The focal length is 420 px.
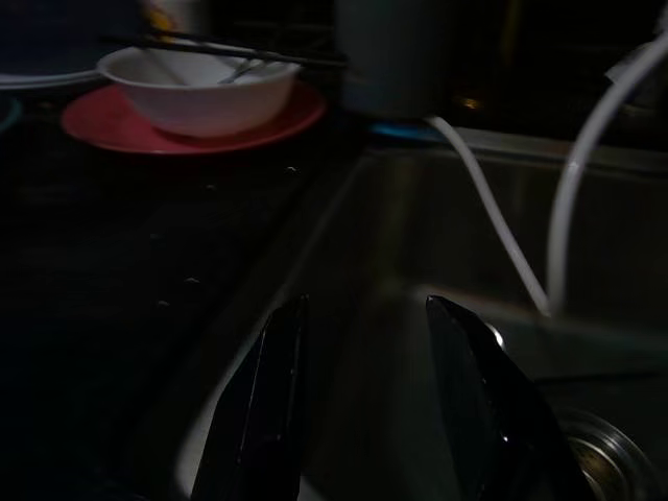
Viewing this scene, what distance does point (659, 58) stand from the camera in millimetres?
284

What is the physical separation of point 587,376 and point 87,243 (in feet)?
1.575

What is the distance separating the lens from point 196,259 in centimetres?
22.6

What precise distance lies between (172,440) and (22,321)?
8.8 centimetres

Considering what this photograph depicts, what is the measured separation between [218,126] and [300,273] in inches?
5.39

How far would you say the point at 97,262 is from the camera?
0.220m

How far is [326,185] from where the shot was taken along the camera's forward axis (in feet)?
1.101

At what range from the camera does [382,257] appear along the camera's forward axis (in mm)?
457

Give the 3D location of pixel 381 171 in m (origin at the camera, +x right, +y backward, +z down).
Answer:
(0.049, -0.416, -0.072)

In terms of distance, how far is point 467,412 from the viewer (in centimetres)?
8.0

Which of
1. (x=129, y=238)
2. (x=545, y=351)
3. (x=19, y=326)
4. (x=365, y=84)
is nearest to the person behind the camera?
(x=19, y=326)

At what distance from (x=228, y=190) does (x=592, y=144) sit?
254 mm

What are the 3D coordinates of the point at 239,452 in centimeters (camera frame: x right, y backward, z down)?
(-1.4, -6.3, 3.1)

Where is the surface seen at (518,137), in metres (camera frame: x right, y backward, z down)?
(0.187, -0.421, -0.107)

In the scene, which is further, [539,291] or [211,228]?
[539,291]

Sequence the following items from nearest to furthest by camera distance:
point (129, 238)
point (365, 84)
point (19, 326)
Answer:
point (19, 326)
point (129, 238)
point (365, 84)

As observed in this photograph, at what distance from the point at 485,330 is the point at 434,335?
0.058 ft

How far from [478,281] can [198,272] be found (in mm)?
352

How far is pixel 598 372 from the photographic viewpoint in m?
0.447

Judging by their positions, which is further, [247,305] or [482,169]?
[482,169]

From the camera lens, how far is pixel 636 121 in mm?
408

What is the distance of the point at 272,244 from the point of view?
0.829 feet

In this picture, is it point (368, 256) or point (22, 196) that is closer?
point (22, 196)
